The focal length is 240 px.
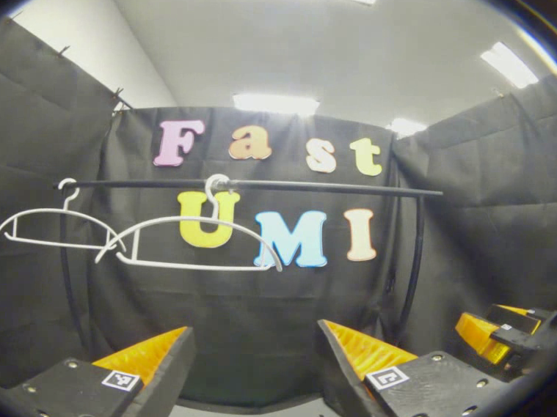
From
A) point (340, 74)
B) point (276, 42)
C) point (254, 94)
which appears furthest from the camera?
point (254, 94)

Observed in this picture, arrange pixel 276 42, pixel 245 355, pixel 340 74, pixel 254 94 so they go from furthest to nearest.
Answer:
pixel 254 94, pixel 340 74, pixel 276 42, pixel 245 355

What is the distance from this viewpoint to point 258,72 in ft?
7.879

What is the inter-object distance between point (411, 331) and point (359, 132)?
135.9cm

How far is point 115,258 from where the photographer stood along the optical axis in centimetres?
102.5

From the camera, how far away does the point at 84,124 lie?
0.938m

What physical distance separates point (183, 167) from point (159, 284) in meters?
0.754

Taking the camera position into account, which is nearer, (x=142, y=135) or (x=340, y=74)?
(x=142, y=135)

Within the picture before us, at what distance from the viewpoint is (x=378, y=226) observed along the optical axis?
1.338 metres

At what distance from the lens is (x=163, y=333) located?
3.294 feet

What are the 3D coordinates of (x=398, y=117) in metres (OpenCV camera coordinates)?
(1.832, -1.526, 2.948)

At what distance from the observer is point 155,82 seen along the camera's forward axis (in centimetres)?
210.8

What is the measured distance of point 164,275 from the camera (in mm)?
1066

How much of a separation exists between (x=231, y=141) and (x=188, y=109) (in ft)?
1.357

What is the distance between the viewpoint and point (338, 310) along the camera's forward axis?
1.192 metres

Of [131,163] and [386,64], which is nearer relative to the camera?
[131,163]

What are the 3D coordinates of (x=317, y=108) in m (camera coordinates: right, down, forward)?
(0.589, -1.625, 3.050)

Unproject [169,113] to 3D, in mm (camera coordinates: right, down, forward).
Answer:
(-689, -705, 1287)

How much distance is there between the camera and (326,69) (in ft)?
7.385

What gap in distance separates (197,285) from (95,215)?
74.8cm

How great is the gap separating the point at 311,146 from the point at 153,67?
2316 millimetres

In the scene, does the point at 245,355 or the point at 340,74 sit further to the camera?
the point at 340,74

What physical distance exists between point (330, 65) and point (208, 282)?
2.690 m
